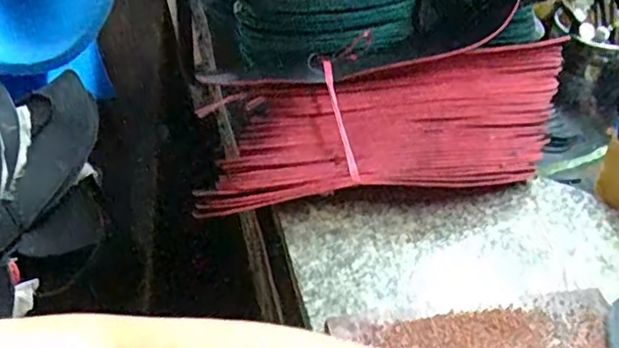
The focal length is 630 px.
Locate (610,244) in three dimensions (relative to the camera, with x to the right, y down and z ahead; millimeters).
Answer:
(223, 52, 469)

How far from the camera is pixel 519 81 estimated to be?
51.0 centimetres

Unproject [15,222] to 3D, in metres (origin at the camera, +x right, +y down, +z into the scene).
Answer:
(-0.335, 0.056, 0.722)

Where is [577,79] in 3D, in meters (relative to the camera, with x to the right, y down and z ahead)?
(0.258, -0.091, 0.611)

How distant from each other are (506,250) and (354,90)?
0.526 ft

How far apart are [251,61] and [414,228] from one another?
212 millimetres

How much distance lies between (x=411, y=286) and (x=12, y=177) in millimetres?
504

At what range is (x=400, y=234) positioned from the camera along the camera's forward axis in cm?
46.1

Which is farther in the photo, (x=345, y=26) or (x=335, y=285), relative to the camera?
(x=345, y=26)

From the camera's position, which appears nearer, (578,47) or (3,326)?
(3,326)

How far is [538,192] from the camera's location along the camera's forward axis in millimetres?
503

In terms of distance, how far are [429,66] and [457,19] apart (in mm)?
74

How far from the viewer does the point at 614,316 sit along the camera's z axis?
0.382 meters

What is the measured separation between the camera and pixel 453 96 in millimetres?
493

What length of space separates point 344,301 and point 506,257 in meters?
0.128

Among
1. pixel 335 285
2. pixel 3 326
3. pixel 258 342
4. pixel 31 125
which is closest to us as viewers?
pixel 3 326

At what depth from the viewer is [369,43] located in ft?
1.758

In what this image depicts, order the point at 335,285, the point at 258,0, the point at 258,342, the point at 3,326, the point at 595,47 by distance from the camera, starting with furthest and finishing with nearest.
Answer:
the point at 595,47, the point at 258,0, the point at 335,285, the point at 258,342, the point at 3,326

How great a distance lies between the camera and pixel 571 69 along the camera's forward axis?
0.609 metres

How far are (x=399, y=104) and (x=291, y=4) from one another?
12.6 centimetres

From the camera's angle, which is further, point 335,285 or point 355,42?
point 355,42

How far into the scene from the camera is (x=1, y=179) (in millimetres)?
707

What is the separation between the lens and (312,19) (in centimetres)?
53.2
